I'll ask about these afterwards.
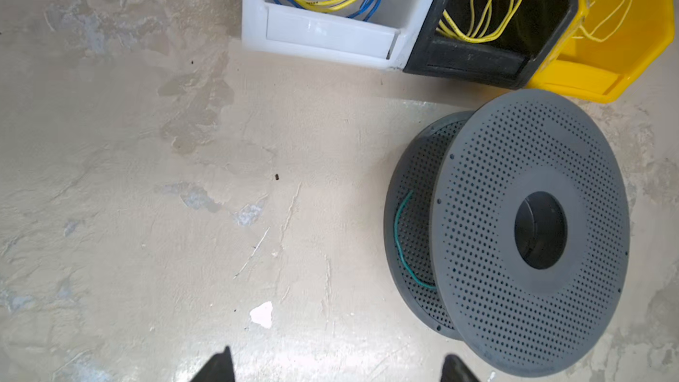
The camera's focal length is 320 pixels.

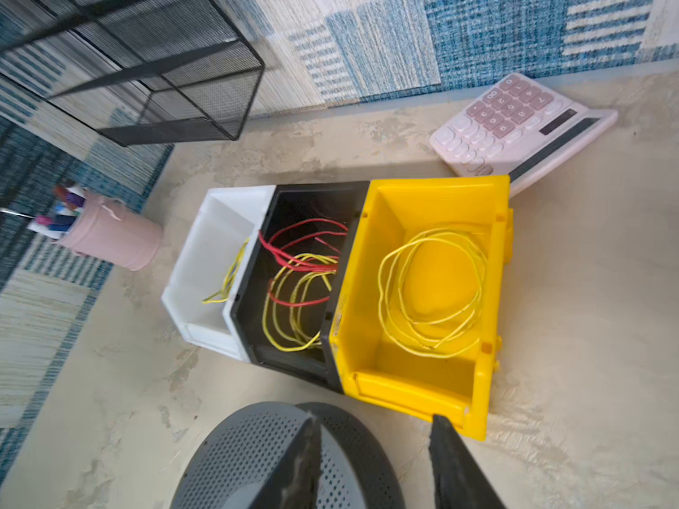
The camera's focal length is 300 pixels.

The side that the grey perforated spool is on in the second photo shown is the left.
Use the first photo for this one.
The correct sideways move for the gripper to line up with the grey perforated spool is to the right.
